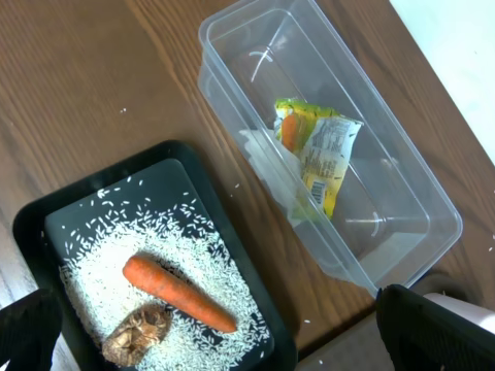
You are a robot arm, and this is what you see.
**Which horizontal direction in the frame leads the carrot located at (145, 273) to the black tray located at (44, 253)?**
left

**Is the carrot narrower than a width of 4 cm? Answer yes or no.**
yes

